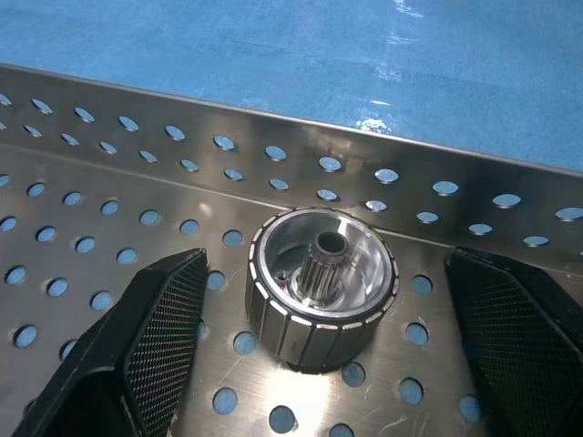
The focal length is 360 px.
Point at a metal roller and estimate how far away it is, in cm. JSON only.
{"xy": [322, 273], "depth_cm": 8.1}
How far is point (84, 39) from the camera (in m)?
0.169
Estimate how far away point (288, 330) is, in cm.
7.9
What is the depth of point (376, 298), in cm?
8.0
